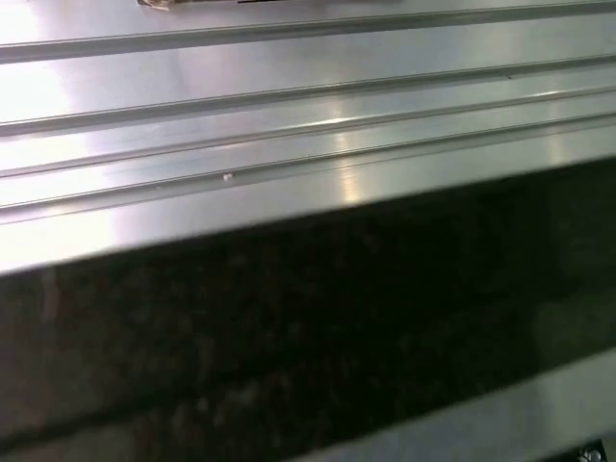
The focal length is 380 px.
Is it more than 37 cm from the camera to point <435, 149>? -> no
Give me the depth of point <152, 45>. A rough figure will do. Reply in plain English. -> Looking through the camera, point <152, 45> is about 20 cm away.
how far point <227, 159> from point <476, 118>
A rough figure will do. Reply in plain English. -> The estimated distance from point <476, 118> to point <227, 159> is 15 cm.
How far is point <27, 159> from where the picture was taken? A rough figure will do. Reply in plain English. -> The camera is separated from point <27, 159> by 18 cm.
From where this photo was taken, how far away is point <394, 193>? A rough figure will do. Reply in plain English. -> The distance between the lens and point <394, 193> is 22 cm.
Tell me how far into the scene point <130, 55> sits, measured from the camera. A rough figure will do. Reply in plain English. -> Looking through the camera, point <130, 55> is about 19 cm away.
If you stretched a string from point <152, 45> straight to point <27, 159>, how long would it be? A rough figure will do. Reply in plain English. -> The estimated distance from point <27, 159> to point <152, 45> is 8 cm.
